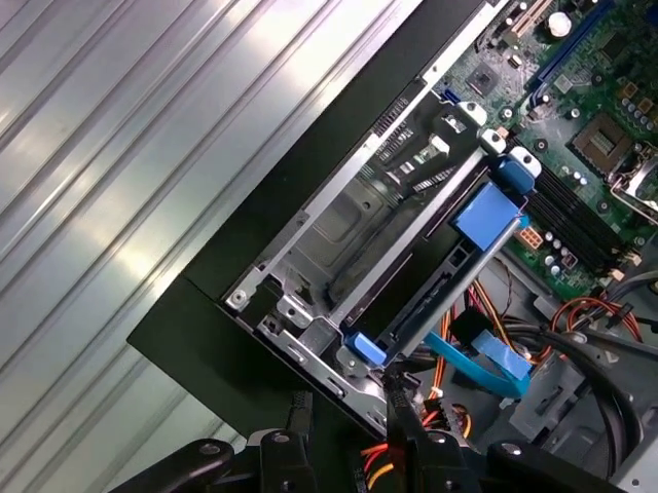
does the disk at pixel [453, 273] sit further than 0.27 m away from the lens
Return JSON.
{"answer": false}
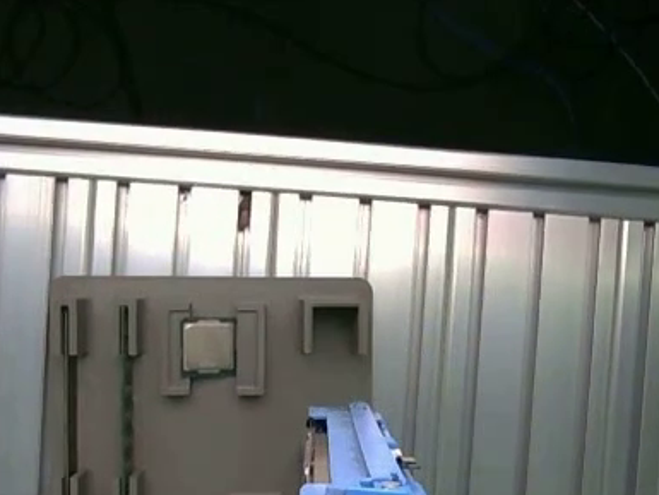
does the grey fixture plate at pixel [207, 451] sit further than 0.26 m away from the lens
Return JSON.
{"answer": true}
